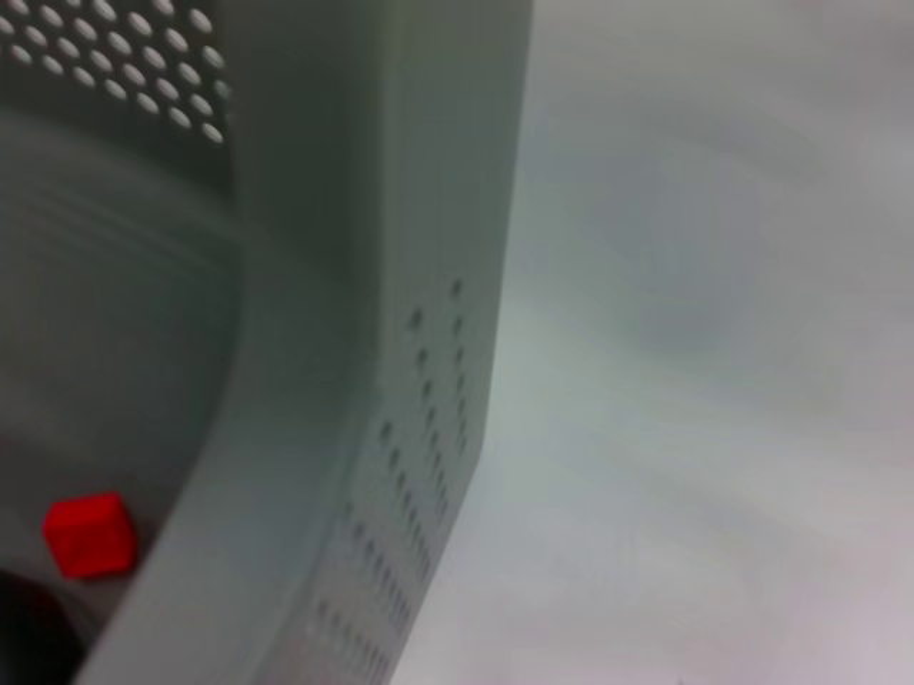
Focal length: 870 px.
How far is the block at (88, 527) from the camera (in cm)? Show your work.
Physical size ~ 2.0 cm
Endpoints: (84, 497), (97, 580)
Apparent size = sqrt((97 - 84)**2 + (580 - 497)**2) = 84 px
Distance from the camera = focal length * physical size / apparent size = 870 * 2.0 / 84 = 20.7 cm
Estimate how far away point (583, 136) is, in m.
0.256
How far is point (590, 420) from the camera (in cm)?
22.1
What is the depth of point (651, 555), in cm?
20.8
